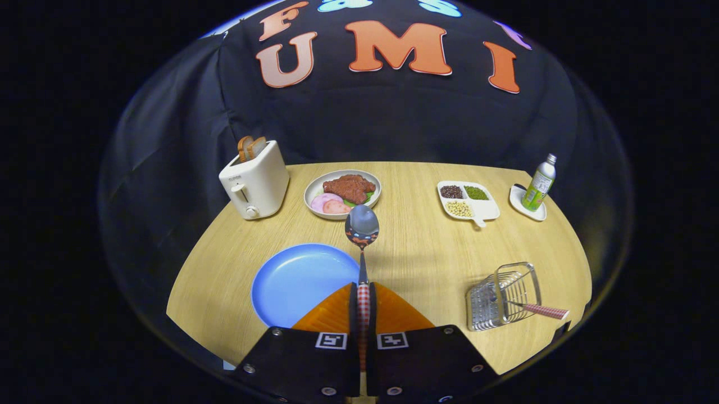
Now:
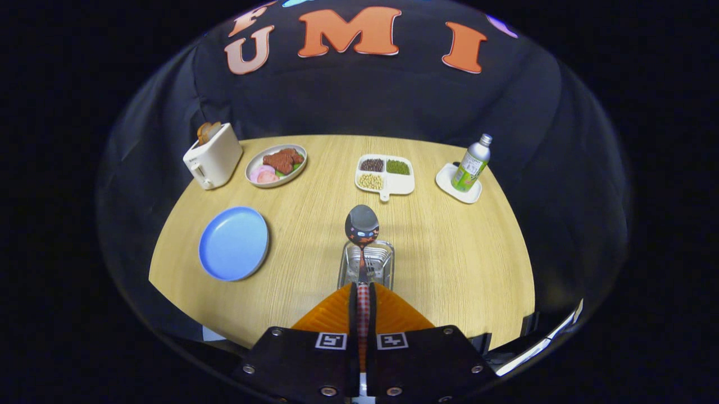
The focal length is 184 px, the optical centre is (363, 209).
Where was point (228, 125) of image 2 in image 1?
[274, 143]
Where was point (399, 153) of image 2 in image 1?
[467, 179]
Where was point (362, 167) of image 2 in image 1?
[443, 194]
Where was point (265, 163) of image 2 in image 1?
[327, 190]
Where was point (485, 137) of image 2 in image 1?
[551, 156]
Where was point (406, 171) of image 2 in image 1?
[485, 197]
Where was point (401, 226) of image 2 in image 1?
[500, 251]
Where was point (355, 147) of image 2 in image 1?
[423, 174]
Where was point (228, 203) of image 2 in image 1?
[284, 238]
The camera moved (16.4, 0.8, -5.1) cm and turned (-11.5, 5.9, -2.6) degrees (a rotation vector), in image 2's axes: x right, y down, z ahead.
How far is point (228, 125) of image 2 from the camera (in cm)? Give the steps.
Match in image 1: (274, 143)
Lens distortion: too large to triangulate
Estimated depth ≈ 42.3 cm
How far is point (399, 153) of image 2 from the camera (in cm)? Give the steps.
Match in image 1: (467, 179)
Lens distortion: too large to triangulate
Estimated depth ≈ 55.1 cm
